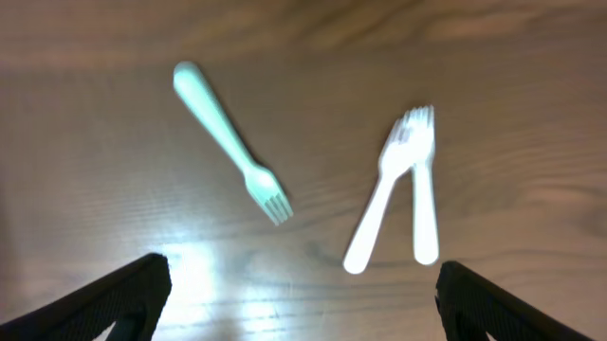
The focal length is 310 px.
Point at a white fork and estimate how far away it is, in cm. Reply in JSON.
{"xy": [395, 159], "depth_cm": 29.0}
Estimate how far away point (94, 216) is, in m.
0.270
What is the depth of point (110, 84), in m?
0.252
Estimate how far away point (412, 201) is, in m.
0.303
